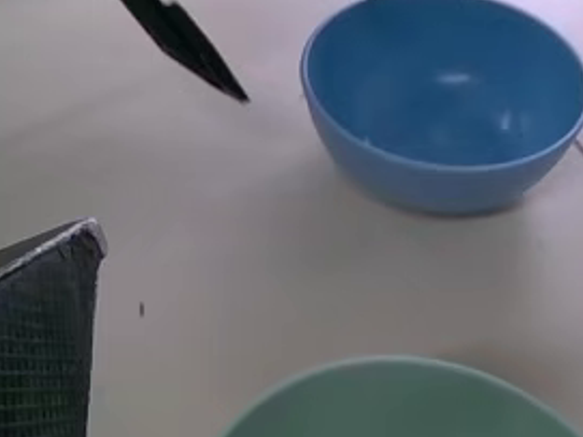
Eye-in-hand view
From this vantage point, how far off is pixel (x=525, y=300)?

34.0 centimeters.

Seen from the camera, which is farther off, pixel (x=521, y=13) or pixel (x=244, y=328)?

Pixel (x=521, y=13).

What depth would a depth sensor at the camera report for pixel (x=216, y=272)?

35.1 centimeters.

what depth is pixel (x=345, y=158) at

37.4 centimeters.

What distance is pixel (x=222, y=196) from the camera at?

37.9 centimeters.

How far does pixel (x=476, y=61) lie from the point of view of this shot?

42.2 centimeters.

How distant is pixel (x=521, y=13) from pixel (x=345, y=158)?

12.0 centimeters.

